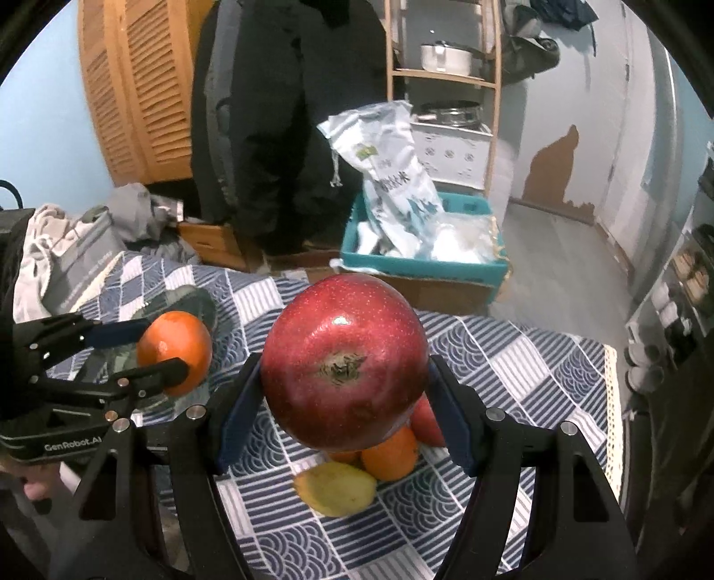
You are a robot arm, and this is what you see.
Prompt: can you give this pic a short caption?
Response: robot grippers picking up fruit at a table

Prompt: Nearer to camera: the apple at pixel (344, 362), or pixel (306, 466)?
Response: That would be the apple at pixel (344, 362).

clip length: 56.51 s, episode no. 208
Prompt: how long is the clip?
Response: 56.51 s

Prompt: What's the depth of pixel (214, 322) in this frame?
Response: 365 mm.

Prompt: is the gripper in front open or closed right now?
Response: it's partly open, with its jaws closed around something round.

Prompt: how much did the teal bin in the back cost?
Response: can't tell its price from the photo

